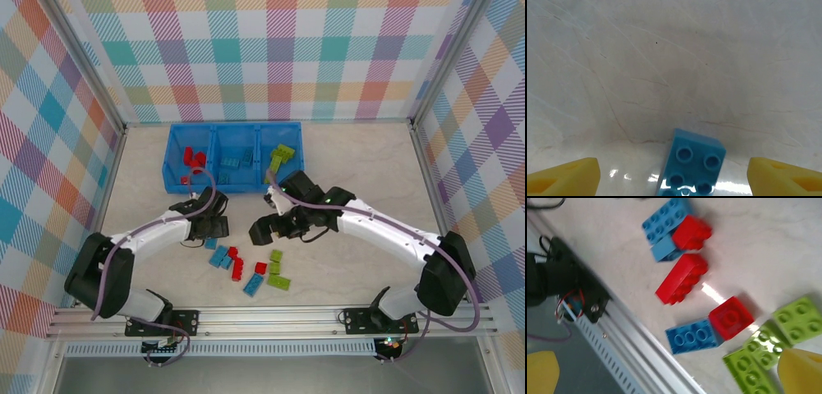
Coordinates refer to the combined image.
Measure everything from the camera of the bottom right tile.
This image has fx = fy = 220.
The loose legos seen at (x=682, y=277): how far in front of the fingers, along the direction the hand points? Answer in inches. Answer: 5.8 in
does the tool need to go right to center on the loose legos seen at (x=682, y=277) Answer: Yes
